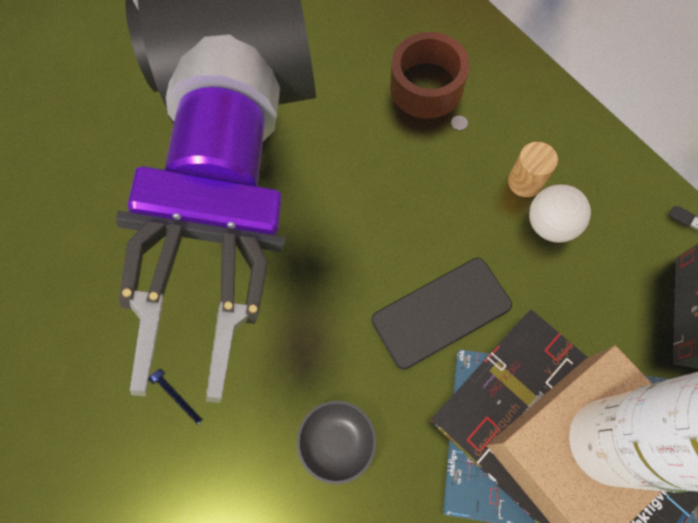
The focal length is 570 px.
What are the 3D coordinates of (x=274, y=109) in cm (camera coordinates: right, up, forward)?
(-5.4, 10.9, 41.3)

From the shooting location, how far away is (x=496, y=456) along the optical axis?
0.59m

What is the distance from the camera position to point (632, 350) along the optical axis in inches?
25.50

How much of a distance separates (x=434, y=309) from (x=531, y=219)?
6.10 inches

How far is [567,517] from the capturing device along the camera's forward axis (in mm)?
497

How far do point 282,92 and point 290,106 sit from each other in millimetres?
342

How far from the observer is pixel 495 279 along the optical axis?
67.1 centimetres

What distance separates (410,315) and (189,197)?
35.6cm

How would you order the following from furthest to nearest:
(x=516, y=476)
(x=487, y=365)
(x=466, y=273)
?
1. (x=466, y=273)
2. (x=487, y=365)
3. (x=516, y=476)

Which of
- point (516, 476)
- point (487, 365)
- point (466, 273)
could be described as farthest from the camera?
point (466, 273)

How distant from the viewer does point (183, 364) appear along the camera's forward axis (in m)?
0.66

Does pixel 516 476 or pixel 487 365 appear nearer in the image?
pixel 516 476

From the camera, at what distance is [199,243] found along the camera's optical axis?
2.314 ft

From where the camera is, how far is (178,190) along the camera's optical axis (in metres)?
0.37

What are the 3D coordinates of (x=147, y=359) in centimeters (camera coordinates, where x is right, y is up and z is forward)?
(-11.4, -5.6, 32.6)

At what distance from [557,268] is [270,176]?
1.218 ft

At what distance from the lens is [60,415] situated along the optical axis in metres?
0.64

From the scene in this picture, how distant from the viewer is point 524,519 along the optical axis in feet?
1.91

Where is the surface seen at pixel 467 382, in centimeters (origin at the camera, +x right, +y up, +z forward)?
(12.6, -12.9, 61.4)

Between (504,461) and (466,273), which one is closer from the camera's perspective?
(504,461)

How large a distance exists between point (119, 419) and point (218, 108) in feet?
1.36

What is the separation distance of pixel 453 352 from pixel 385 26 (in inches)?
18.27

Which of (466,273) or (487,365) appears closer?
(487,365)
